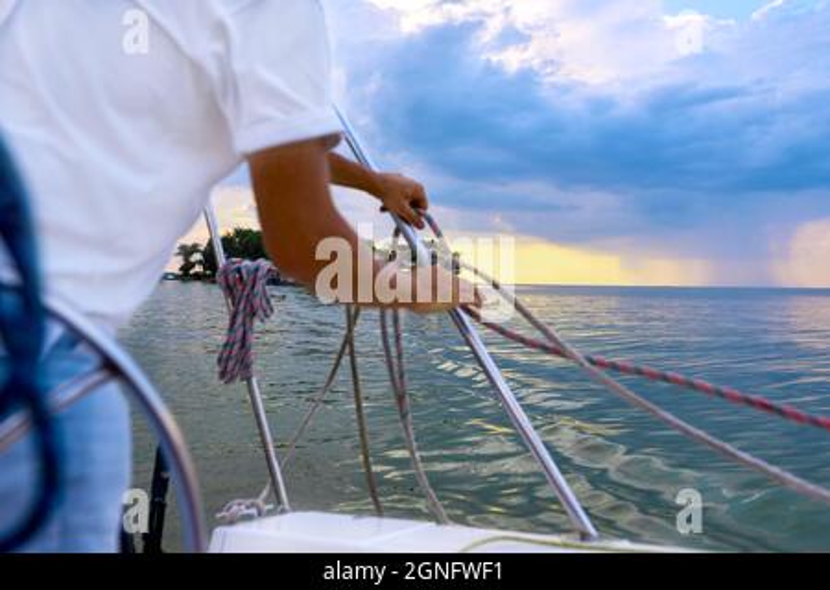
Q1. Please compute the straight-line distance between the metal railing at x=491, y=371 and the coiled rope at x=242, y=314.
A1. That's roughly 1.9 feet.

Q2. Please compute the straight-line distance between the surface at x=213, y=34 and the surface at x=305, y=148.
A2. That's roughly 0.7 feet.

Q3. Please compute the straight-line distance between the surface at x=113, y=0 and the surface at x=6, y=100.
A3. That's roughly 0.7 feet.

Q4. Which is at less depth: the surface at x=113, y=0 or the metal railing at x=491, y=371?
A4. Pretty sure it's the surface at x=113, y=0.

